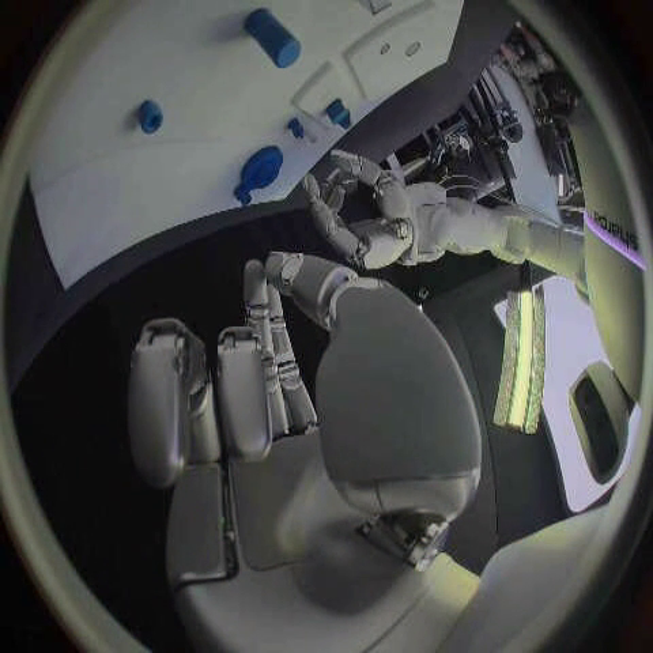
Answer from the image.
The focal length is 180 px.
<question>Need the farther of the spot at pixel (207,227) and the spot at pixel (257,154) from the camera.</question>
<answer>The spot at pixel (207,227)</answer>
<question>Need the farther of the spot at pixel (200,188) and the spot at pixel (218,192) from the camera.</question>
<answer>The spot at pixel (218,192)</answer>
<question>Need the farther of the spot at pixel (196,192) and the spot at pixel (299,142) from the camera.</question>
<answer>The spot at pixel (299,142)</answer>
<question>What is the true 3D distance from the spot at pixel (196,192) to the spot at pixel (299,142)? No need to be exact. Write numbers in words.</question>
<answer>Fifteen centimetres</answer>
